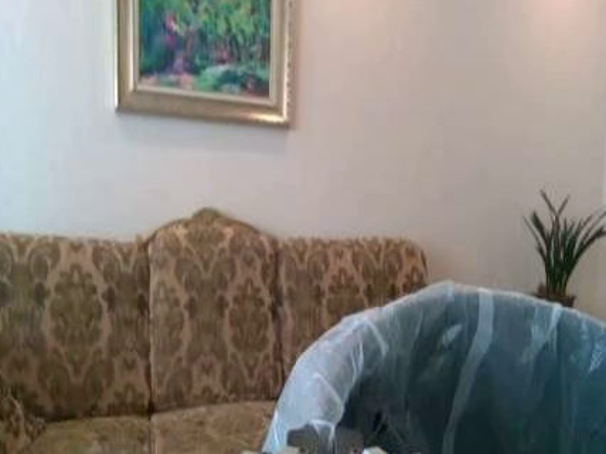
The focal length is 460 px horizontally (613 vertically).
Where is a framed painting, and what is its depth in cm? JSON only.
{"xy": [203, 9], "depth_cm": 206.1}
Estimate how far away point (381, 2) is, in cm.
237.7
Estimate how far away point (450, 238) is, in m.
2.60
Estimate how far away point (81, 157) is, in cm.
194.0
